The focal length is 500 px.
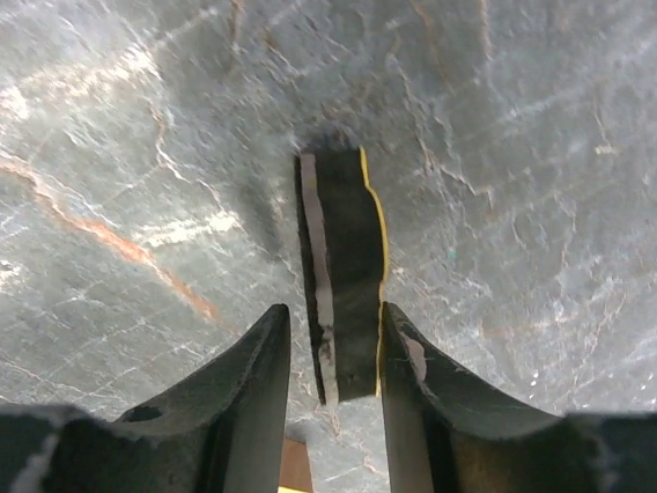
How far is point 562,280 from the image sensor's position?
0.614ft

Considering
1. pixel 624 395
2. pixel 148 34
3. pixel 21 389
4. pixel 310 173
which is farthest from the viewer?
pixel 624 395

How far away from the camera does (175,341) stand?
0.570 feet

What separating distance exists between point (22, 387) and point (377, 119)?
0.15 m

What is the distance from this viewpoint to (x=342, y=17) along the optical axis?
0.356 feet

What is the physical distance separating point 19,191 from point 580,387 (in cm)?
25.8

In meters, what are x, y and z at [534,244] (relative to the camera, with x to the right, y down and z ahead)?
(0.071, -0.001, 0.170)

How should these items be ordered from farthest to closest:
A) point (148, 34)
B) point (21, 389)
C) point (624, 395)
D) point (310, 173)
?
point (624, 395) > point (21, 389) > point (310, 173) > point (148, 34)

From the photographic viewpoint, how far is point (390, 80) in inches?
4.74

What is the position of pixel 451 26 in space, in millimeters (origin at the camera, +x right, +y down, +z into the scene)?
(28, -50, 114)

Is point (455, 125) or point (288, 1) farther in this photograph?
point (455, 125)

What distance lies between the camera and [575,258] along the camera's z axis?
17.9 cm

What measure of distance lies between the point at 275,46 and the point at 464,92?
1.91 inches

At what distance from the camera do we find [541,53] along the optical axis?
12.2cm

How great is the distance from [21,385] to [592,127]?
0.669ft

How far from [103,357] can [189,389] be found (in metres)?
0.10

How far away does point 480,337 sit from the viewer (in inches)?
8.06

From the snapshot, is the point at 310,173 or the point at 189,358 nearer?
the point at 310,173

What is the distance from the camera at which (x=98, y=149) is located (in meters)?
0.12

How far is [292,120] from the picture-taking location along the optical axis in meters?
0.12

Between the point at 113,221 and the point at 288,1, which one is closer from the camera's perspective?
the point at 288,1

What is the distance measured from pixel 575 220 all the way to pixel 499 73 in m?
0.07

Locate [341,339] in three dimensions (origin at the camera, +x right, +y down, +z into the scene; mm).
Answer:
(4, 28, 149)
